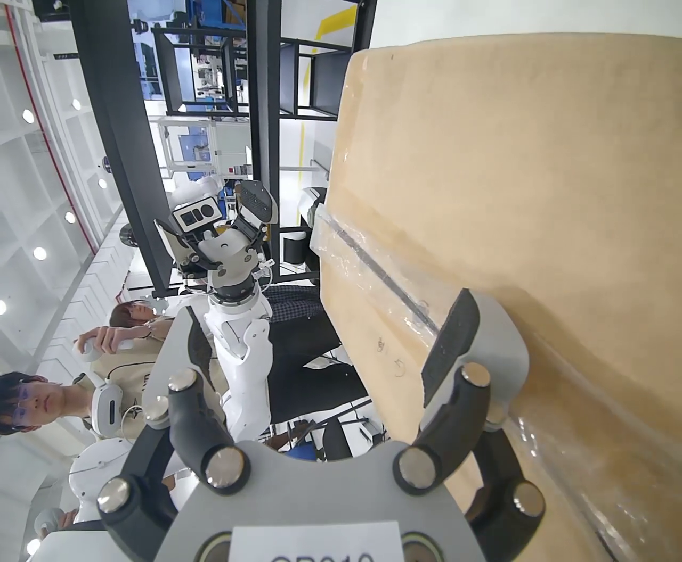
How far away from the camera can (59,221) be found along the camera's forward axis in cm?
423.4

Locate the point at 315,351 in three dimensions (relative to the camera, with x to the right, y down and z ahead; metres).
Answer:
(-0.073, 0.278, 1.071)

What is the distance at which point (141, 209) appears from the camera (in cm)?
59.8

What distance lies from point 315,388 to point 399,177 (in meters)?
0.984

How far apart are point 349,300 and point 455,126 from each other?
0.164 meters

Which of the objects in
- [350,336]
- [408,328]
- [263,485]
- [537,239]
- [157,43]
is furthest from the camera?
[157,43]

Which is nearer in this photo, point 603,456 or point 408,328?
point 603,456

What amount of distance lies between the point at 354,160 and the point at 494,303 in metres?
0.149

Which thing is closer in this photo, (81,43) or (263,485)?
(263,485)

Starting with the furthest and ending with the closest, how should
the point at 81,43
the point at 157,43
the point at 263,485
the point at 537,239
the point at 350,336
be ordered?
the point at 157,43 → the point at 81,43 → the point at 350,336 → the point at 537,239 → the point at 263,485

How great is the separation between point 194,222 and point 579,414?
0.410 meters

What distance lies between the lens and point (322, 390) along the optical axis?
1014 millimetres

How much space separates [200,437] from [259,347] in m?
0.414

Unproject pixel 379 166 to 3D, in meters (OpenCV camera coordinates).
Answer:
(0.030, -0.076, 0.163)

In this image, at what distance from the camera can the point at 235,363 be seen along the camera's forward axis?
45.6cm

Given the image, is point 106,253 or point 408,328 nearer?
point 408,328

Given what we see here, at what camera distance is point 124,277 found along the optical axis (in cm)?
459.6

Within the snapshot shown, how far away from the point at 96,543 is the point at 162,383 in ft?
1.690

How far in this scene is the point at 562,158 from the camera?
0.069 meters

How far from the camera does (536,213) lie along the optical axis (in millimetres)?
80

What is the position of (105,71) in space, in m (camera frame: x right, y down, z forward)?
(-0.457, -0.438, 0.462)

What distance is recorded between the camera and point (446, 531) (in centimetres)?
4.7

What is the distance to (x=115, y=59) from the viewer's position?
0.513 m
